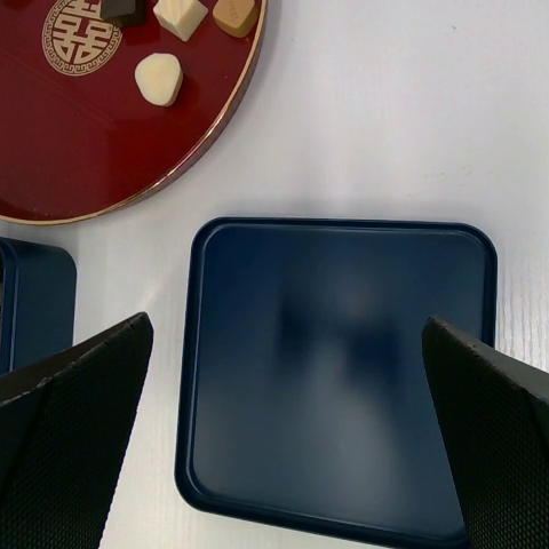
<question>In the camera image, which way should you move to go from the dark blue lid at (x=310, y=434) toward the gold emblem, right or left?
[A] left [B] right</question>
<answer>A</answer>
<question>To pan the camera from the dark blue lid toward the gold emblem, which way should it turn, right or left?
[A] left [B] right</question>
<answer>A</answer>
